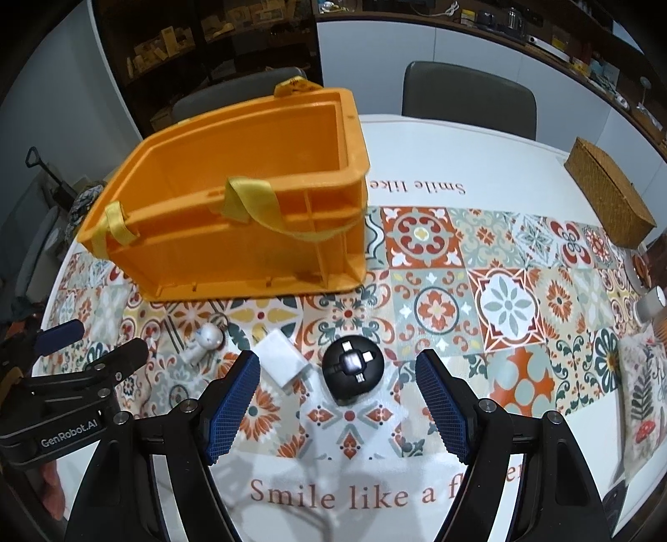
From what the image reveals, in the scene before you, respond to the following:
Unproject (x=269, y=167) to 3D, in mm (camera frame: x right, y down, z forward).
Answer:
(-91, -162, 313)

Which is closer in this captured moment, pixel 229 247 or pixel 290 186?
pixel 290 186

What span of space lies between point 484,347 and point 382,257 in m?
0.151

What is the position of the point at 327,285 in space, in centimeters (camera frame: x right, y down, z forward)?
(-1.0, -0.2, 25.2)

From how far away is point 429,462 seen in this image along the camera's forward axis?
0.183 metres

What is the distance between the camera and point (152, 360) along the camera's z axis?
0.243 meters

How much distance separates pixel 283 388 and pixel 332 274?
0.123m

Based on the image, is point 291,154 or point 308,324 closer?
point 308,324

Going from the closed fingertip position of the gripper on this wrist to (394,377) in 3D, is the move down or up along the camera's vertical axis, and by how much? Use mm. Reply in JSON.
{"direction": "down", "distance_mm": 48}

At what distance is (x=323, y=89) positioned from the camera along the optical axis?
0.234 metres

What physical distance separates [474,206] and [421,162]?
0.394ft

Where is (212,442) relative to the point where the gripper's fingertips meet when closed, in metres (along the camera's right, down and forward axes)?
(-0.041, 0.013, -0.065)

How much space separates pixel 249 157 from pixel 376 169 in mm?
192

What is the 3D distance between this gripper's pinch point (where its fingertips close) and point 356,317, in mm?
128

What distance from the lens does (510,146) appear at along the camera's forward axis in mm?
414

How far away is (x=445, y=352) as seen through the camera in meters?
0.232

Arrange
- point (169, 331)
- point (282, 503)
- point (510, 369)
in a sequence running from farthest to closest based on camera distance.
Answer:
point (169, 331) → point (510, 369) → point (282, 503)

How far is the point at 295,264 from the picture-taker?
0.243 m

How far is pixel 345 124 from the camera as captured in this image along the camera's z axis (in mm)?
180

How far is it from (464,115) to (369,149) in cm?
29.4

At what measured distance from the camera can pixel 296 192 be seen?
0.479 ft

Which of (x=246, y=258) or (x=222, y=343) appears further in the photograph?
(x=222, y=343)

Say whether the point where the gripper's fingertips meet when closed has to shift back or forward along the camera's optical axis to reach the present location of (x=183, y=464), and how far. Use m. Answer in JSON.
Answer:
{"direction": "back", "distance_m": 0.081}

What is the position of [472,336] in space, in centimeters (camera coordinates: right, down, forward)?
(13.9, 5.1, 23.6)

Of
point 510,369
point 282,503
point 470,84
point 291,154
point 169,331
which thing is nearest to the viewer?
point 282,503

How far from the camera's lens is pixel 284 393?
0.224 meters

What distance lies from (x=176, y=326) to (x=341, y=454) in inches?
9.17
